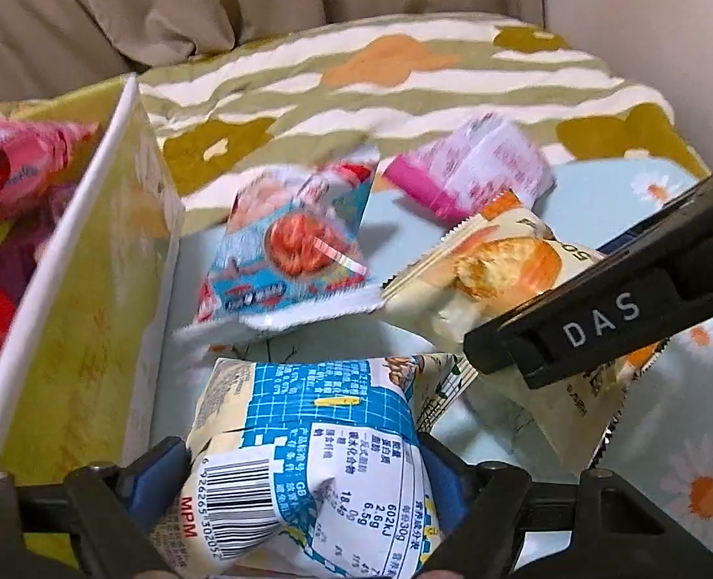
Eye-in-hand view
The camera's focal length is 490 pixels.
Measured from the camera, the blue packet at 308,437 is 111 millimetres away.
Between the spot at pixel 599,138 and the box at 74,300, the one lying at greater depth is the spot at pixel 599,138.
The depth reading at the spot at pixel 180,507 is 106 millimetres.
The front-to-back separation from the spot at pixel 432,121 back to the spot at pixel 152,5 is 287 millimetres.
